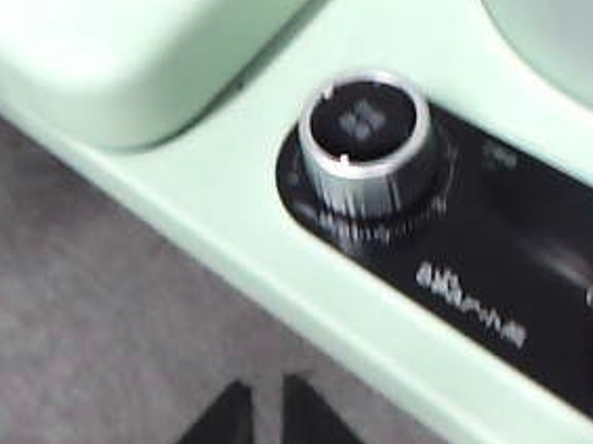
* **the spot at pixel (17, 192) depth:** 33.9 cm
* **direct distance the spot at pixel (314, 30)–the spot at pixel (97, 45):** 6.7 cm
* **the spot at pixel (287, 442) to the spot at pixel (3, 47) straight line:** 18.9 cm
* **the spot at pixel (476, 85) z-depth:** 26.2 cm
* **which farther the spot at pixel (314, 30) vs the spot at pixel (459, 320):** The spot at pixel (314, 30)
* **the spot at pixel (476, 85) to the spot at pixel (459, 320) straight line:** 7.2 cm
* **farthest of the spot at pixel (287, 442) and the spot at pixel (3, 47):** The spot at pixel (3, 47)
